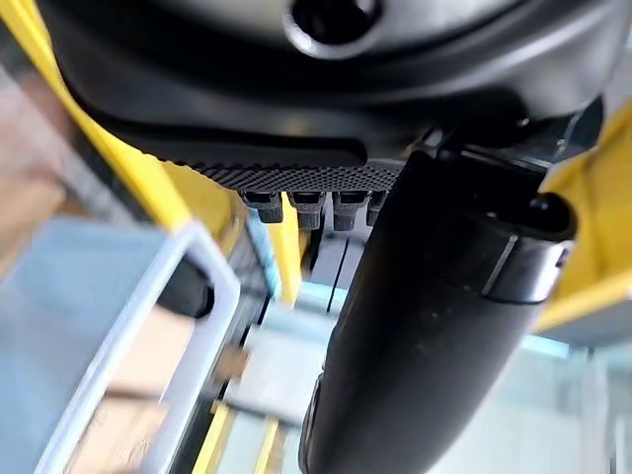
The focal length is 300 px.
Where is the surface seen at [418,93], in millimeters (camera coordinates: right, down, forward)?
(13, -24, 47)

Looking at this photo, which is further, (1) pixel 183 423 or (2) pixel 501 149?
(1) pixel 183 423

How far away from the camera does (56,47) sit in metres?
0.050

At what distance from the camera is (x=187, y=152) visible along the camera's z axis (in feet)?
0.211

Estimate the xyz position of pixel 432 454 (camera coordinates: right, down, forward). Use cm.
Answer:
(2.6, 5.2, 7.7)

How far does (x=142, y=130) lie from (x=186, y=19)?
25 millimetres

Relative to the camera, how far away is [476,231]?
0.172ft

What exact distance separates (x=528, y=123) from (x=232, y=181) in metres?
0.087

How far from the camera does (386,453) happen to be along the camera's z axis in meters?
0.078

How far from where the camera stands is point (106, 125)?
0.201 ft

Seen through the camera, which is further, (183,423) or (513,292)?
(183,423)

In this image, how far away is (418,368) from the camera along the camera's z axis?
0.207ft

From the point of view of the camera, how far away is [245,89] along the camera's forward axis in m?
0.049

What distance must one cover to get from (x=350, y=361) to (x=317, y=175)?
0.187 feet

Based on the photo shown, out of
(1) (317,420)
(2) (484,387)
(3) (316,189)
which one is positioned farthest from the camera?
(3) (316,189)

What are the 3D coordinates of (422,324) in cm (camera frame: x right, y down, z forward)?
(1.8, 1.5, 6.1)

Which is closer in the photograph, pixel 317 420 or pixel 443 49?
pixel 443 49

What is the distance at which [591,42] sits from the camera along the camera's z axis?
39 mm

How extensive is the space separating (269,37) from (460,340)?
0.061m

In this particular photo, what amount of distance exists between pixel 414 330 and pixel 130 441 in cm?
83.1

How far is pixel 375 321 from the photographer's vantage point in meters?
0.067

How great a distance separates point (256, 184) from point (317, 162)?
0.165ft

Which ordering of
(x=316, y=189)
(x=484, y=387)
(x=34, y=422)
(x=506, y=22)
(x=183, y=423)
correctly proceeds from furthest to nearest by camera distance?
(x=183, y=423) → (x=34, y=422) → (x=316, y=189) → (x=484, y=387) → (x=506, y=22)
